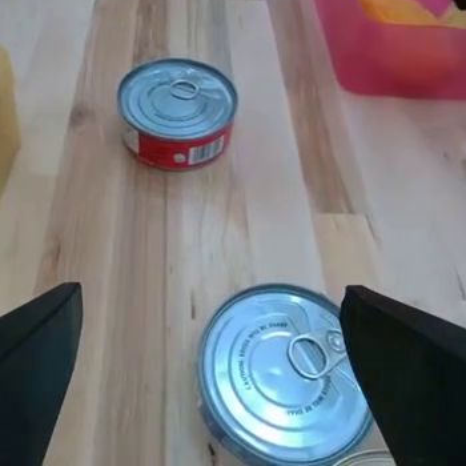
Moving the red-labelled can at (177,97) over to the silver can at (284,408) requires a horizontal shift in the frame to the right.
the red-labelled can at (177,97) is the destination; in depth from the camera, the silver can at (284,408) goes farther
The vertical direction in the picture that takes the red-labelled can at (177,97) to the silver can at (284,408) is down.
